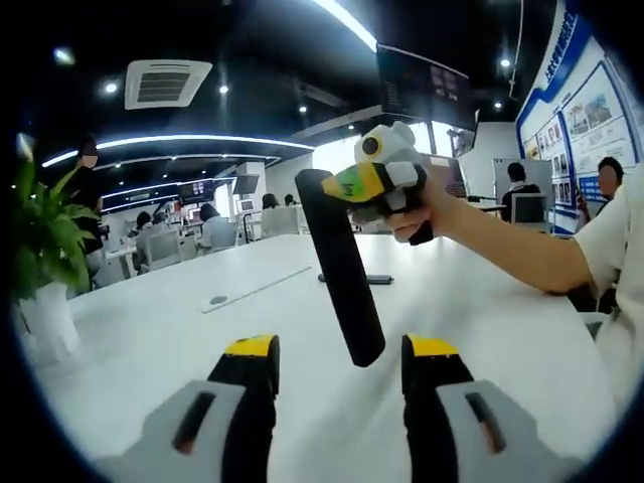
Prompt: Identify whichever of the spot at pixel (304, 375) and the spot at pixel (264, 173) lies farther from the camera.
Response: spot at pixel (264, 173)

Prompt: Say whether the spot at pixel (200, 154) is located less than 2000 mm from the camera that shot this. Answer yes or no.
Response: no

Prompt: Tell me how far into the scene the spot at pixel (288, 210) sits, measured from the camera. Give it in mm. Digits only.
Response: 2975

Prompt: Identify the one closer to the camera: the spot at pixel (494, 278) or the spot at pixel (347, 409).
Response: spot at pixel (347, 409)

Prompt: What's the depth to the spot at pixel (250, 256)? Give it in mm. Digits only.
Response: 737

